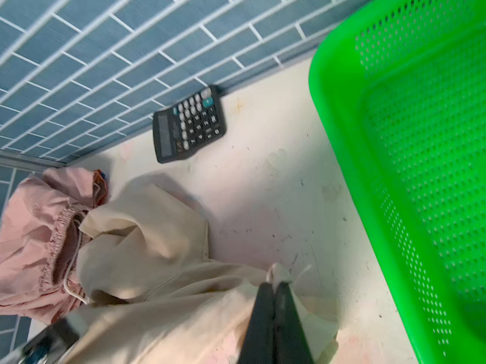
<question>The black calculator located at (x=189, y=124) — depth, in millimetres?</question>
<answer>490 millimetres</answer>
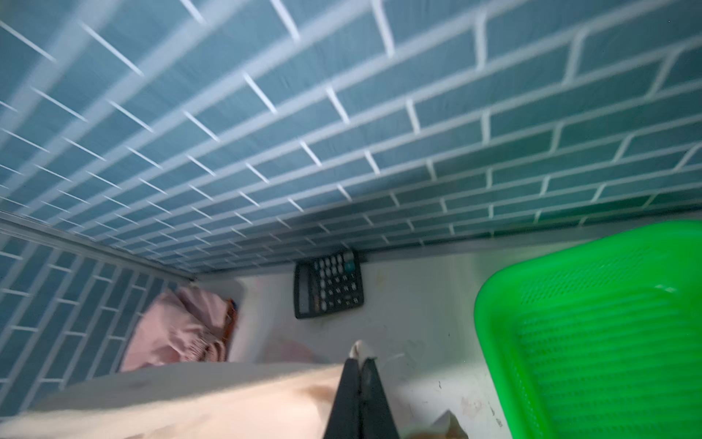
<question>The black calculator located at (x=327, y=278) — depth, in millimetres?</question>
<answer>521 millimetres</answer>
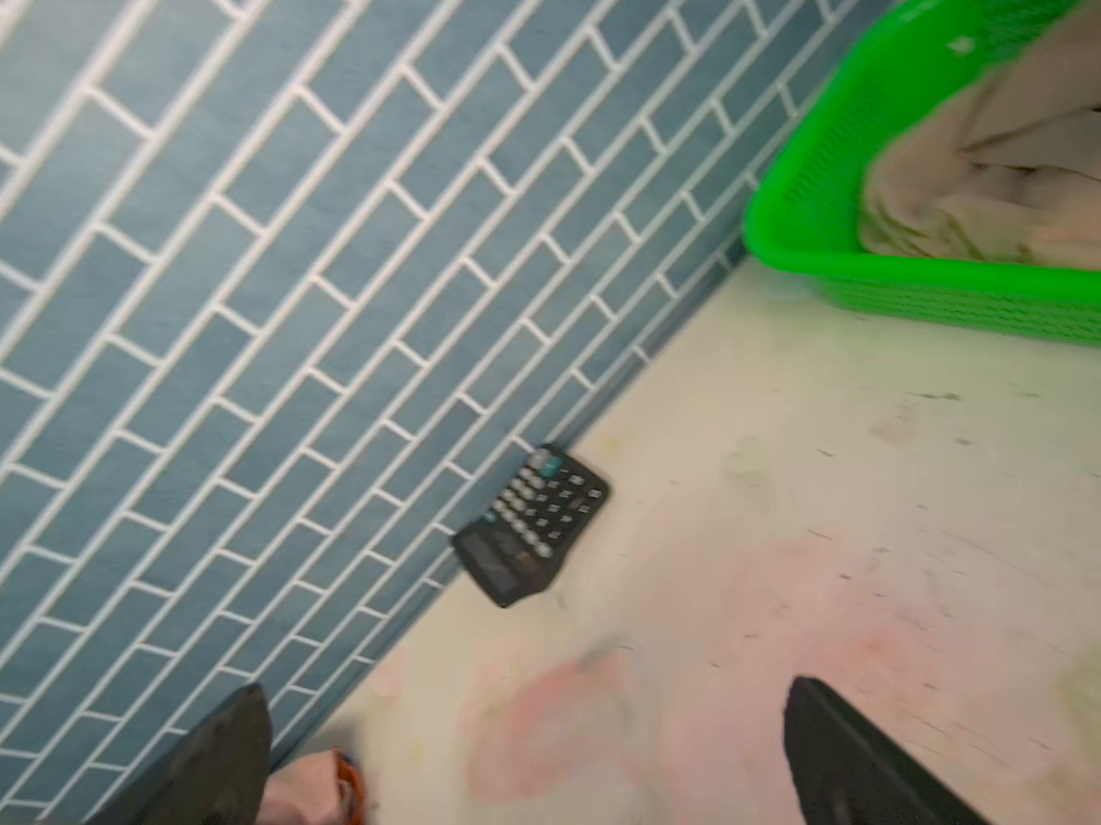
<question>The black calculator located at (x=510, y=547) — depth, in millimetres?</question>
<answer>499 millimetres</answer>
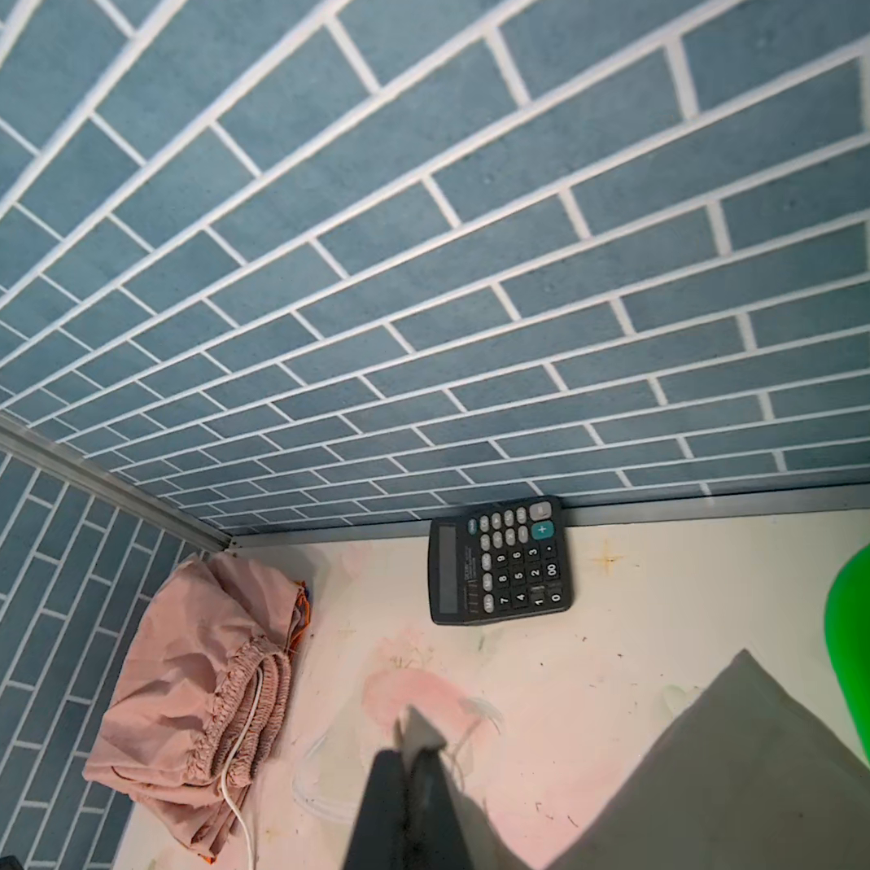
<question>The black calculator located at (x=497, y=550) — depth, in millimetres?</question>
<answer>580 millimetres</answer>
